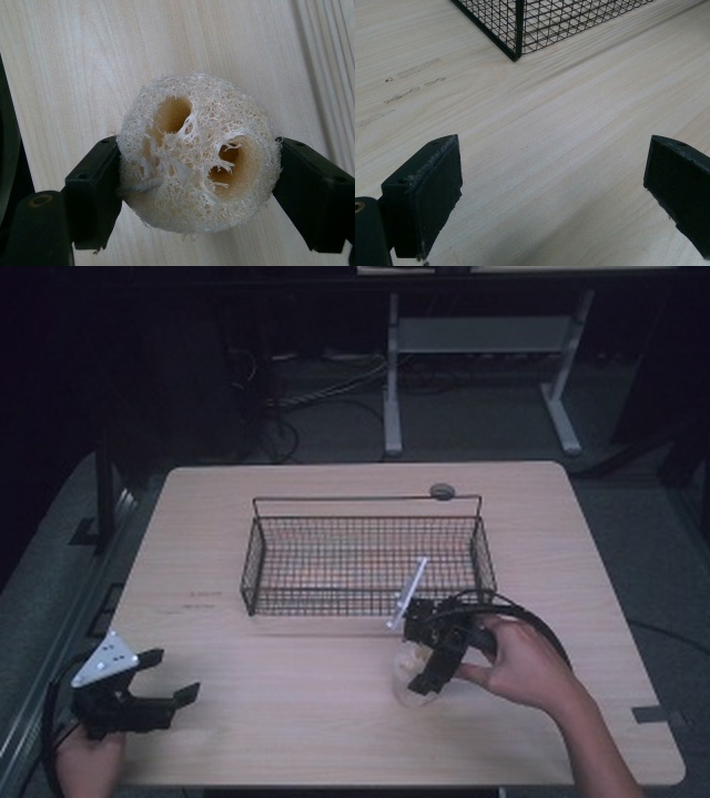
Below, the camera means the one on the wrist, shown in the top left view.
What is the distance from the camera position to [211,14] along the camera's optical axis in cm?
16.1

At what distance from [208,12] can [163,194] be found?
5.33 inches

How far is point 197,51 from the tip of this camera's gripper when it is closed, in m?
0.080

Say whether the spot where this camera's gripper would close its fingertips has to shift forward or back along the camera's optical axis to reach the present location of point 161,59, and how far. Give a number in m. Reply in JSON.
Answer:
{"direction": "forward", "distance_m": 0.053}

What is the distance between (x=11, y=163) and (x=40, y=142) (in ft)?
0.413

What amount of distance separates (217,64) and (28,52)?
13.8 centimetres

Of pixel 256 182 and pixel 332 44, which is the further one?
pixel 332 44

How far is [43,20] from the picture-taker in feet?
0.568

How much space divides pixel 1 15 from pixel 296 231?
26.1 centimetres

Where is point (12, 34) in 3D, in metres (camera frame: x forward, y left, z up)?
(0.176, 0.122, 0.074)

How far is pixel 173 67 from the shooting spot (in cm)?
16.5

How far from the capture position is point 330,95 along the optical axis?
6.15 inches

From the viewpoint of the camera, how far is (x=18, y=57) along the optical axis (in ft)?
0.577

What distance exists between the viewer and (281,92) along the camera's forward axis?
159 mm

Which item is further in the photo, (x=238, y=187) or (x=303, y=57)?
(x=303, y=57)

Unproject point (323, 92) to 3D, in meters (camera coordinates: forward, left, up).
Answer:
(0.157, -0.095, 0.026)

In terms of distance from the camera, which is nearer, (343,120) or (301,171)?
(301,171)

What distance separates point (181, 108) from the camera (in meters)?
0.077

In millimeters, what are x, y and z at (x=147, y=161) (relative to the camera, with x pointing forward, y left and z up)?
(74, 9, -9)

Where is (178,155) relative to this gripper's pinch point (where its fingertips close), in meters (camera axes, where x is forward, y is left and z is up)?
(-0.039, 0.007, 0.000)

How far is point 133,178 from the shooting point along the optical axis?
2.98 inches

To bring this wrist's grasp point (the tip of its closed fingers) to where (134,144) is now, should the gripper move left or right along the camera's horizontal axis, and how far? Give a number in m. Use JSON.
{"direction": "left", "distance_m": 0.021}

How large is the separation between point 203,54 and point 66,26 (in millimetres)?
100

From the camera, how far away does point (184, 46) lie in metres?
0.164

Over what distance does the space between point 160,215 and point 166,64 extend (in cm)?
11.7
